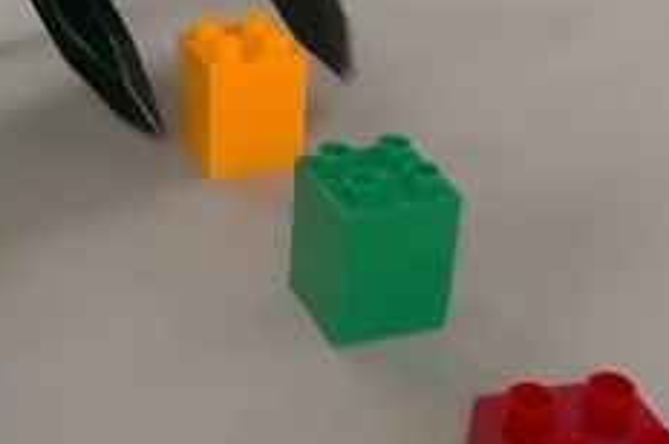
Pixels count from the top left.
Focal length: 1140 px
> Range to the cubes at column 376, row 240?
Approximately 10.4 inches.
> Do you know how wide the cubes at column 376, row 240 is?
Approximately 1.6 inches.
